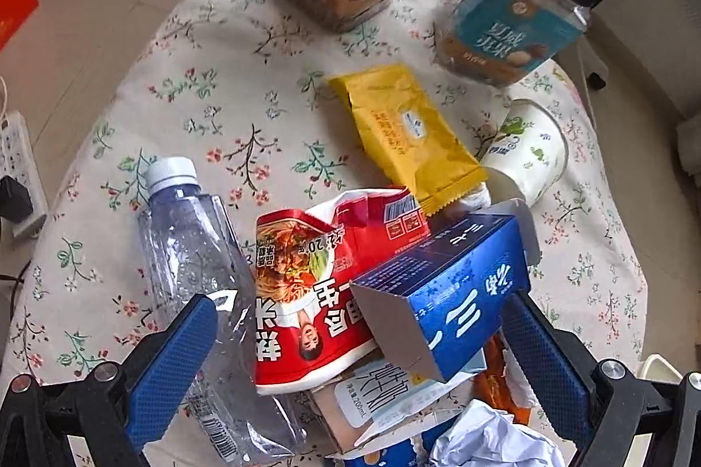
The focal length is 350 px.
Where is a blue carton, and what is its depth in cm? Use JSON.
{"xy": [431, 304], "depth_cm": 16.0}
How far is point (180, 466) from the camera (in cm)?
15.9
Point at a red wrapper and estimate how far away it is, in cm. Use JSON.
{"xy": [310, 327], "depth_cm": 16.1}
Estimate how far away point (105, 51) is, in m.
0.468
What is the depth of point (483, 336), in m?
0.180
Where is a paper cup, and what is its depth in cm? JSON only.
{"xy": [524, 159], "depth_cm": 24.8}
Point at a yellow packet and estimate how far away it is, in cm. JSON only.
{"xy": [402, 131], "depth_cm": 26.2}
